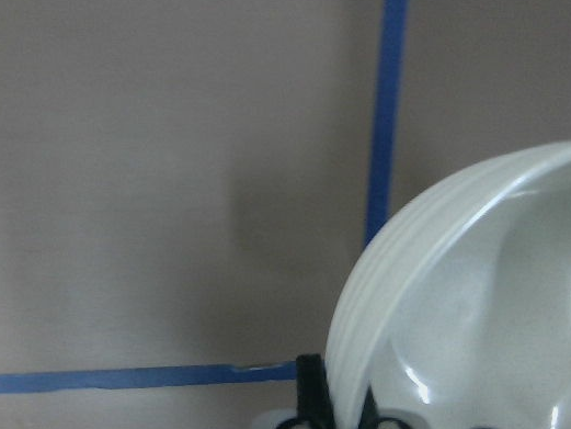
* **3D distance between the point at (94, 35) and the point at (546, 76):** 19 cm.
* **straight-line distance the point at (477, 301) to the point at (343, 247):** 6 cm.
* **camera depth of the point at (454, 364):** 21 cm.
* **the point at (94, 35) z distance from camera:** 20 cm.
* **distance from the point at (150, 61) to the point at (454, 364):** 18 cm.
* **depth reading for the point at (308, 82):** 21 cm.
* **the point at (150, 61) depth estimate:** 21 cm.
